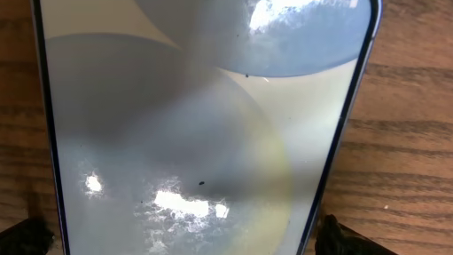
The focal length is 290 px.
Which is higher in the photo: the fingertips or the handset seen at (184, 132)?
the handset seen at (184, 132)
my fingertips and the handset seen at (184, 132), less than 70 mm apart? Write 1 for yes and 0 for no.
1
